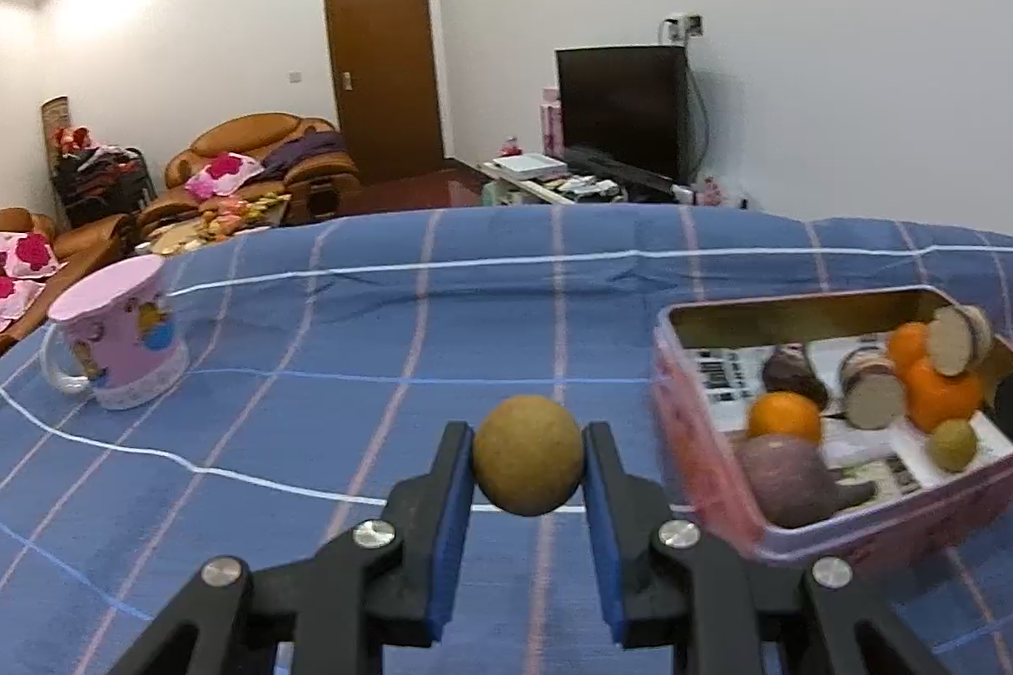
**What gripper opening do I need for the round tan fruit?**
about 2.4 centimetres

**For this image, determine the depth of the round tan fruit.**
about 10.2 centimetres

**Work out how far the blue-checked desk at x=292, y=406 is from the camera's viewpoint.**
about 27.3 centimetres

